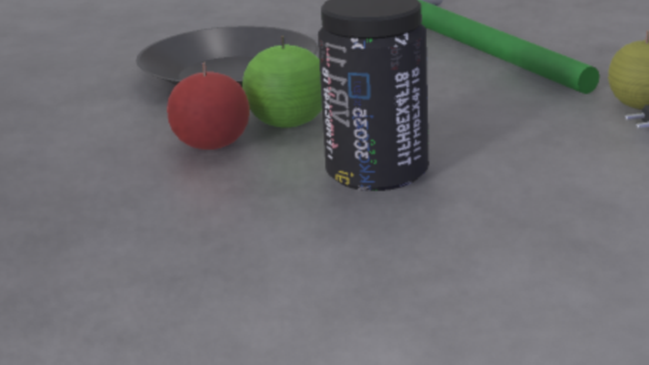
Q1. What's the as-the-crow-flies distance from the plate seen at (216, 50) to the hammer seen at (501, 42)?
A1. About 270 millimetres

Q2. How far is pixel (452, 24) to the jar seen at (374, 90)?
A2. About 347 millimetres

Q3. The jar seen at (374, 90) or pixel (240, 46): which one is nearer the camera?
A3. The jar seen at (374, 90)

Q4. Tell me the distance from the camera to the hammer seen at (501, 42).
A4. About 999 millimetres

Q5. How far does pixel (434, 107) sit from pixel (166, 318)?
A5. About 358 millimetres

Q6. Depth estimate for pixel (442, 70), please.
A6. About 999 millimetres

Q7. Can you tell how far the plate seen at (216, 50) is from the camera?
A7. About 1056 millimetres

